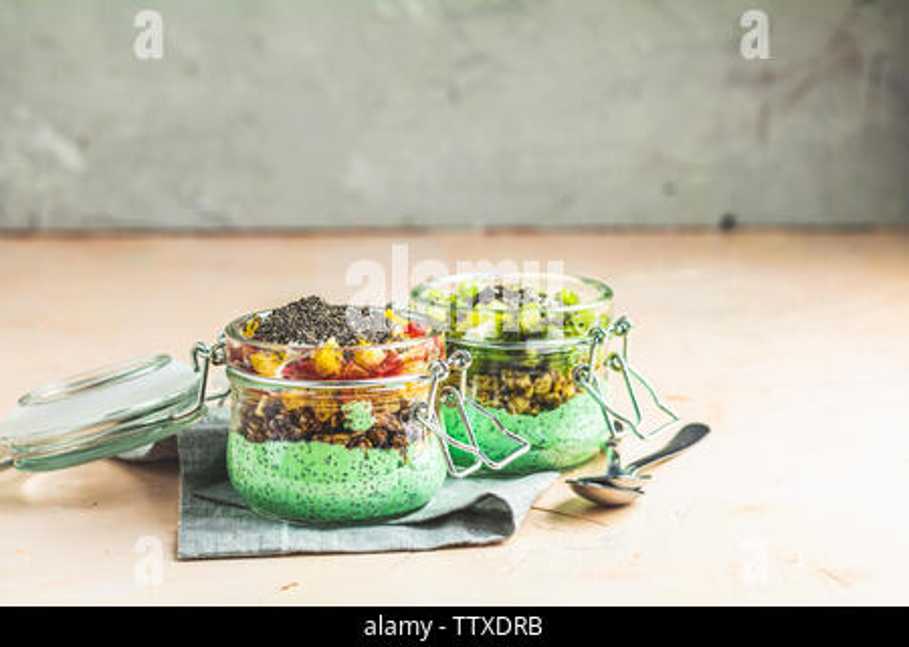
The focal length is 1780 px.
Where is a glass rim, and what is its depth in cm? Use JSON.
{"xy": [277, 346], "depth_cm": 75.2}
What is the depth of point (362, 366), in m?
0.75
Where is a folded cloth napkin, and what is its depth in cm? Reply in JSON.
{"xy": [267, 538], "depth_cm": 75.4}
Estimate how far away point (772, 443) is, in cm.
90.7
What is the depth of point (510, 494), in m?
0.79
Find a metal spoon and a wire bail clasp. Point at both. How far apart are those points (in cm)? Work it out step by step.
Metal spoon: pixel (631, 478), depth ~ 81.6 cm
Wire bail clasp: pixel (627, 379), depth ~ 84.4 cm
Gap in the image plane ~ 4.4 cm
Depth gap = 84.4 - 81.6 = 2.8 cm
Total distance = sqrt(gap in the image plane**2 + depth gap**2) = sqrt(4.4**2 + 2.8**2) = 5.2 cm
